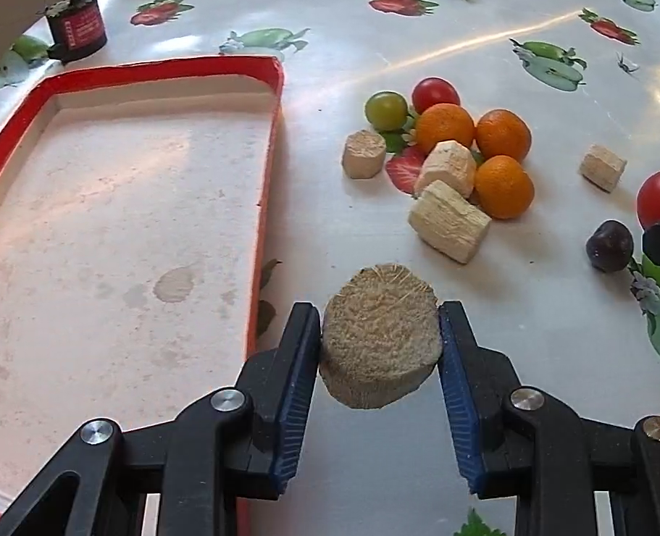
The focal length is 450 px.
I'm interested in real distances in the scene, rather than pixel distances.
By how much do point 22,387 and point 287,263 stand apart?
0.506 ft

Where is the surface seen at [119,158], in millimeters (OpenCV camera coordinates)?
(-141, -68, 268)

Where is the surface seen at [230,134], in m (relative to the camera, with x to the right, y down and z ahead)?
(-0.067, -0.086, 0.280)

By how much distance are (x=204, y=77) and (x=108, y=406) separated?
0.234 metres

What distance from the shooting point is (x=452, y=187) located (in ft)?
0.749

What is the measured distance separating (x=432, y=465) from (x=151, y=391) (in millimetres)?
121

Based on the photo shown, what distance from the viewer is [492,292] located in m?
0.211

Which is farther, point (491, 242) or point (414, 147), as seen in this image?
point (414, 147)

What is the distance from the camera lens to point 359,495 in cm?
16.0

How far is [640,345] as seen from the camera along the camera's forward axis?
0.613 feet

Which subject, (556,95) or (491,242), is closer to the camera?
(491,242)

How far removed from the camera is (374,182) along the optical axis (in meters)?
0.256

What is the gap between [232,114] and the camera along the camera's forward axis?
29.2cm

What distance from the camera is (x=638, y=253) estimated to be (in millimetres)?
219

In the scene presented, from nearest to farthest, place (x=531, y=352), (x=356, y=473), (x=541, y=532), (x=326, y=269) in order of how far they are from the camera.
(x=541, y=532) < (x=356, y=473) < (x=531, y=352) < (x=326, y=269)

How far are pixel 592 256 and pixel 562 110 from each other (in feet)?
0.501

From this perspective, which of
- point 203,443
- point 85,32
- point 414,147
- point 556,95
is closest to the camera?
point 203,443

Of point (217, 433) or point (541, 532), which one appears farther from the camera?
point (217, 433)

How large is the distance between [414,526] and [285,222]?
0.162 metres

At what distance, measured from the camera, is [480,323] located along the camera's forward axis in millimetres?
202

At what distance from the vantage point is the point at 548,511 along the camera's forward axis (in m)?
0.055

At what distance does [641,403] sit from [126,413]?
0.235m

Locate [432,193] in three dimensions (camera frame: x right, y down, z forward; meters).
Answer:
(0.050, -0.036, 0.213)
